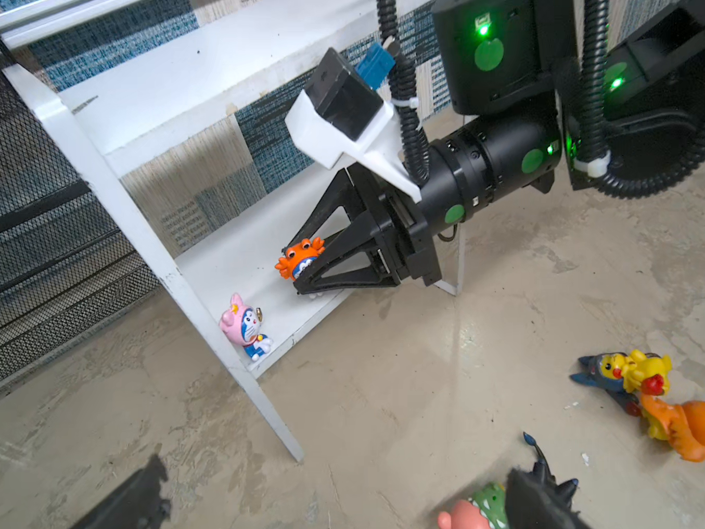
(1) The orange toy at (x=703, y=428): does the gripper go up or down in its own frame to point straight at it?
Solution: To aim directly at the orange toy at (x=703, y=428), the end effector must shift, in its own frame, down.
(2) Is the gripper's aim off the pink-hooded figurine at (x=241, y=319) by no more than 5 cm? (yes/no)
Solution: no
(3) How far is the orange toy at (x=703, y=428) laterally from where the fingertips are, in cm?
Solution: About 31.1 cm to the right, I think.
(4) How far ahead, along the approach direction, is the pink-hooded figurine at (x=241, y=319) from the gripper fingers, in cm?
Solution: Approx. 16.0 cm.
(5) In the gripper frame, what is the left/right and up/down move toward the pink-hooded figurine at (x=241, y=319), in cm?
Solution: You'd move 6.5 cm to the left and 4.5 cm down.
